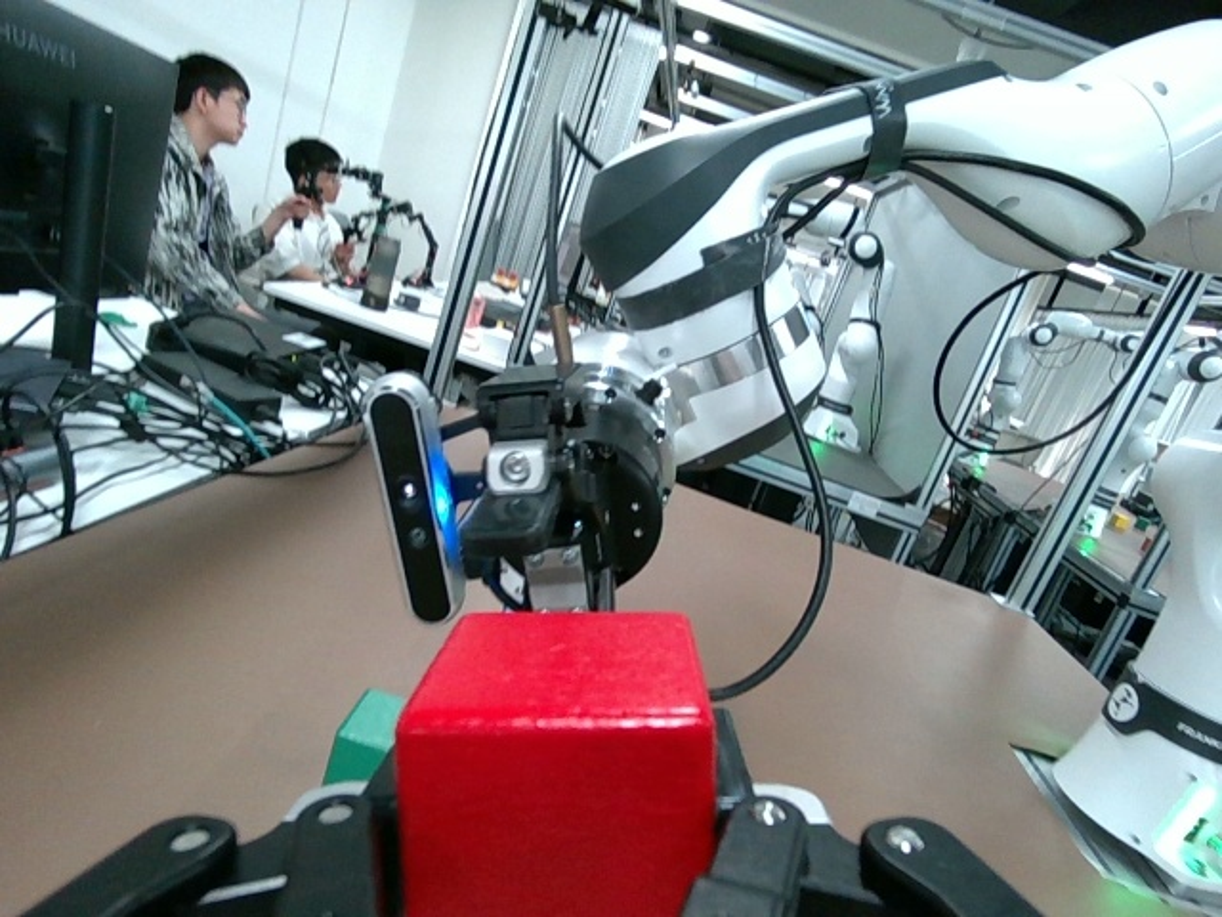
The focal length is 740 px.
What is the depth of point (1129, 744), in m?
0.735
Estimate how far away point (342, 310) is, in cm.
209.6
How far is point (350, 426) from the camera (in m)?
1.115
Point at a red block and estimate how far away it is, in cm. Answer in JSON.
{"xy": [558, 746], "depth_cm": 11.3}
